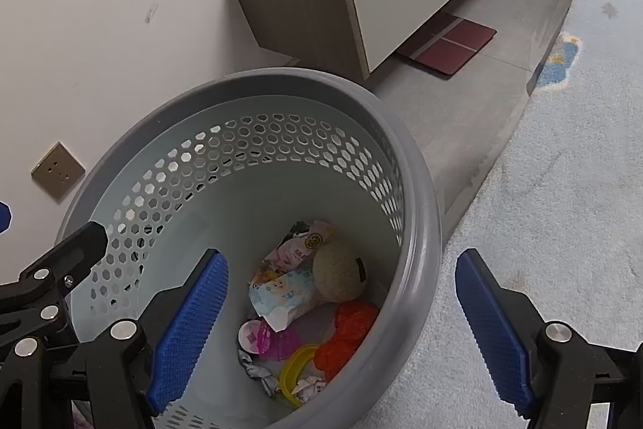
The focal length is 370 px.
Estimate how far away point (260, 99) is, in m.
0.271
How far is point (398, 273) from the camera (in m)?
0.146
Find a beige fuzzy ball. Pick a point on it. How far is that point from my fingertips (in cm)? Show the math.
Where the fingertips would meet: at (344, 271), depth ≈ 12.9 cm
Beige fuzzy ball: at (337, 267), depth ≈ 35.7 cm
Forward = object depth - fingertip depth = 35.7 - 12.9 = 22.8 cm
Right of the fingertips ≈ -0.5 cm
Down from the fingertips ≈ 6.0 cm
Straight-line distance = sqrt(forward^2 + right^2 + down^2) = sqrt(22.8^2 + (-0.5)^2 + 6.0^2) = 23.6 cm
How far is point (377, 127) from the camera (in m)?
0.200
